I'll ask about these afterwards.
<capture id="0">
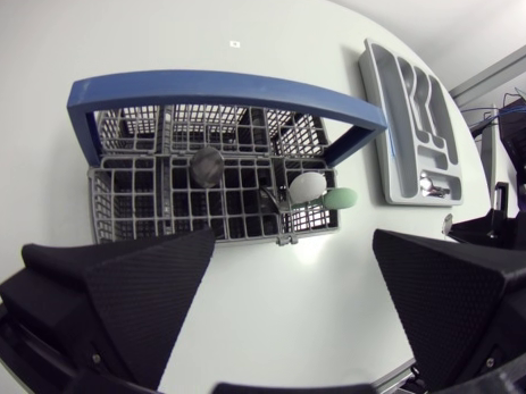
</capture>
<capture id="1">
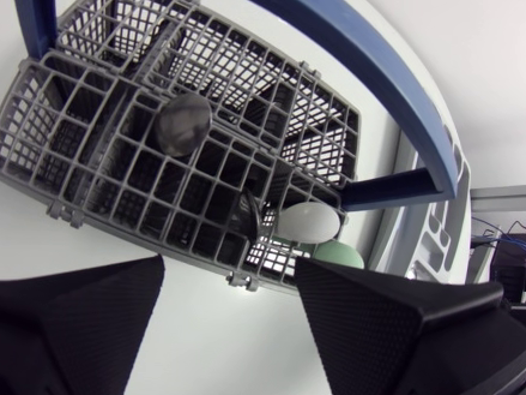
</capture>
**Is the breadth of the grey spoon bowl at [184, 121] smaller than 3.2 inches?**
yes

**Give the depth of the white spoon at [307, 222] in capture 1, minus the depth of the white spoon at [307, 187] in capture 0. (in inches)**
-2.8

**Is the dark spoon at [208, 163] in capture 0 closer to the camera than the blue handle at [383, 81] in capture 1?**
no

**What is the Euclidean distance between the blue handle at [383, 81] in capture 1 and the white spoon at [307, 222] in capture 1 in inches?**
3.5

